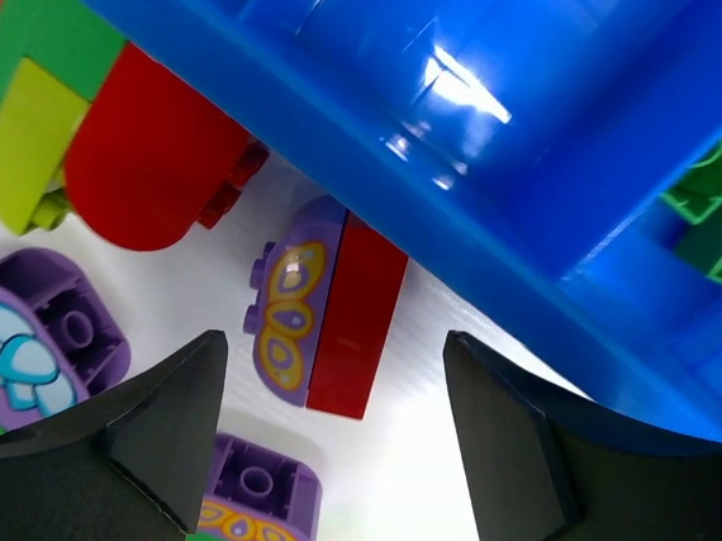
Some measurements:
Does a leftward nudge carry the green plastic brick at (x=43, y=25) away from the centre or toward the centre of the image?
Away from the centre

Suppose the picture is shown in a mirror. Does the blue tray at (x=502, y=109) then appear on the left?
Yes

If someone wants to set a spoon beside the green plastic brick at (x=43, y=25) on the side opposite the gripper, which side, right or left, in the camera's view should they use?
Left

